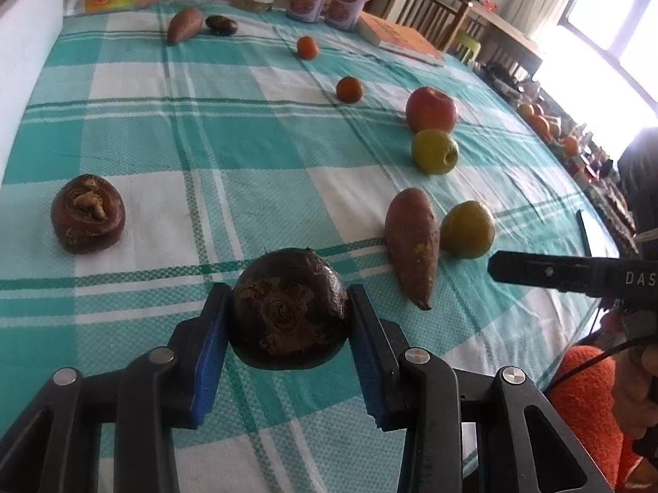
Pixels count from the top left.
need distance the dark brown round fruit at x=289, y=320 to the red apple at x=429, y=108 approx. 0.34 m
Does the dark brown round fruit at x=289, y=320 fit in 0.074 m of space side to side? yes
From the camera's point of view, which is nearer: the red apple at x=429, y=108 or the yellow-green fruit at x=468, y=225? the yellow-green fruit
